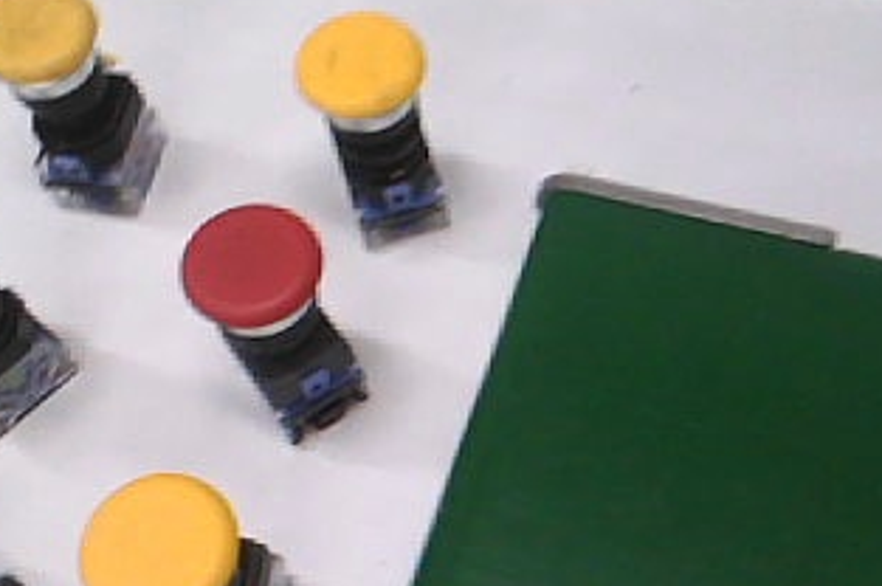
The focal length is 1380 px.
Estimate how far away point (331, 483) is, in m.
0.410
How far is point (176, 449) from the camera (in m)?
0.419
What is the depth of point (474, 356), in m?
0.426
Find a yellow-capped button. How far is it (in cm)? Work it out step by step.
Pixel: (364, 57)
Endpoints: (297, 66), (424, 66)
Size in pixels = 424 − 297 = 127 px
True size ≈ 3.6 cm
Depth = focal length × true size / size in pixels = 1380 × 3.6 / 127 = 39.1 cm
